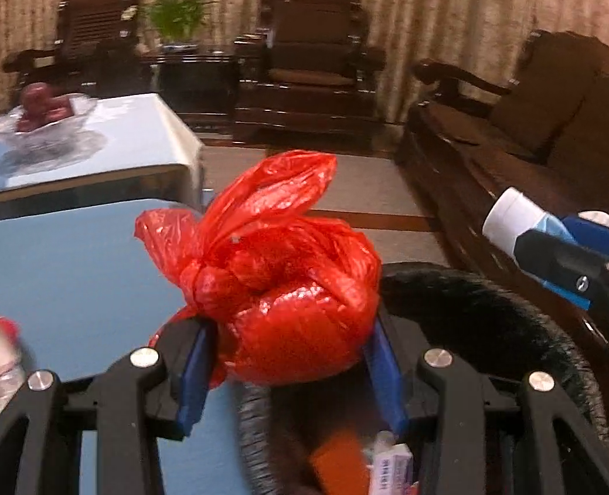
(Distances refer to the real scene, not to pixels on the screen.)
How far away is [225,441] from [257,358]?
19.3 centimetres

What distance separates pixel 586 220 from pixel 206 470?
27.2 cm

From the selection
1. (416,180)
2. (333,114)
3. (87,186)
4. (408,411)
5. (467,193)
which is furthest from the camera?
(333,114)

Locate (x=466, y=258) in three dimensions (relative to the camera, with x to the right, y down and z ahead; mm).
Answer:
(532, 48, 1107)

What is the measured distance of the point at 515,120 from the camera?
4.854 ft

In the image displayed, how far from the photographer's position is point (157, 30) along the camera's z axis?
68.86 inches

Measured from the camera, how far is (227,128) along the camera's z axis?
204.9cm

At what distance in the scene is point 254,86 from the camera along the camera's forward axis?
1.79 metres

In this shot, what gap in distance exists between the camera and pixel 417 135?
1633 mm

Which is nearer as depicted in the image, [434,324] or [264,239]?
[264,239]

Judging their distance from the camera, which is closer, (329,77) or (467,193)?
(467,193)

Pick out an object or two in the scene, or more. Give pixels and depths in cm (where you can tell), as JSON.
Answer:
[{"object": "blue desk", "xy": [55, 277], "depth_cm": 33.8}, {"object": "knotted red plastic bag", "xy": [284, 282], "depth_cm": 9.8}, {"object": "white cap", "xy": [524, 218], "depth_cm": 11.8}, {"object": "small white box", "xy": [387, 488]}, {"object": "black bin", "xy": [577, 365], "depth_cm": 26.5}]

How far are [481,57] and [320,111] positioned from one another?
5.052 ft

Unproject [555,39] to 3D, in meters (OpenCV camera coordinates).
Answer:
(1.348, -1.034, 1.310)

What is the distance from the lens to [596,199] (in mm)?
960

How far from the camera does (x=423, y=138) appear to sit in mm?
1543

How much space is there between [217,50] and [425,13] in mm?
1589

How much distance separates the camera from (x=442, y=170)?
132.5 cm
